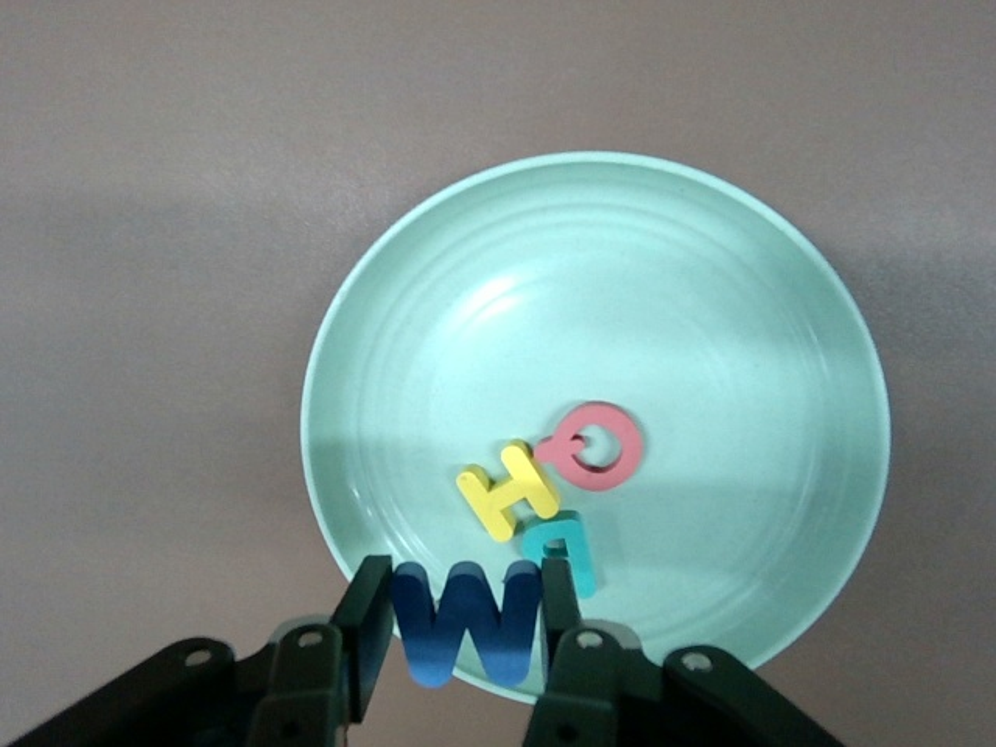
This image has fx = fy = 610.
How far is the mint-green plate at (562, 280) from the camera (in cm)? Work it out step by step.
True size: about 19.3 cm
Opposite edges: (324, 319), (886, 472)
Size in pixels = sqrt((886 - 324)^2 + (472 - 319)^2) = 582 px
Distance from the camera = focal length * true size / size in pixels = 610 * 19.3 / 582 = 20.2 cm
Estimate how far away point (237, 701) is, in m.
0.109
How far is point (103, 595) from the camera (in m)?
0.277
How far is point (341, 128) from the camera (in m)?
0.222
